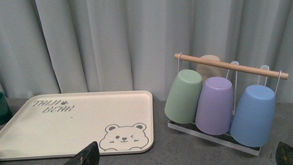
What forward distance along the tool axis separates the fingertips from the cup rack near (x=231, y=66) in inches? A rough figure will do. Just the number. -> 15
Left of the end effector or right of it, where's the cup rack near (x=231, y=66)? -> right
